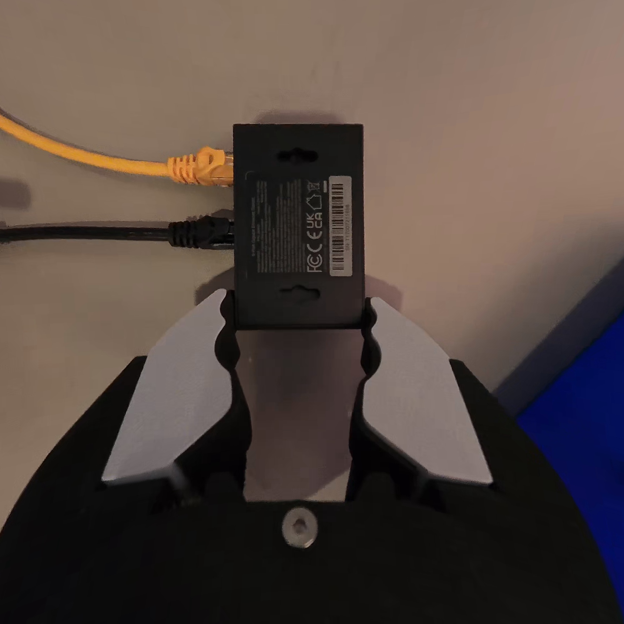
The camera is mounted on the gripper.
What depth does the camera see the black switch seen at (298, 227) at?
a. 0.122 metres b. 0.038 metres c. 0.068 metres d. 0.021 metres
a
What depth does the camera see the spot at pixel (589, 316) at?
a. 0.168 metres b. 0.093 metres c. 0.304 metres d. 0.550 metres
a
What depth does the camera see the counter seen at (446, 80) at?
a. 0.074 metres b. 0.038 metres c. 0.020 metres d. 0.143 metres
d
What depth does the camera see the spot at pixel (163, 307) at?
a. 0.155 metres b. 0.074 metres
a
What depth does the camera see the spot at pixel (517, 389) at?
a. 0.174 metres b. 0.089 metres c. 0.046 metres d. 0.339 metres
a
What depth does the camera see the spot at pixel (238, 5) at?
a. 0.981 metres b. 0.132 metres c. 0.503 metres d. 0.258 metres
b
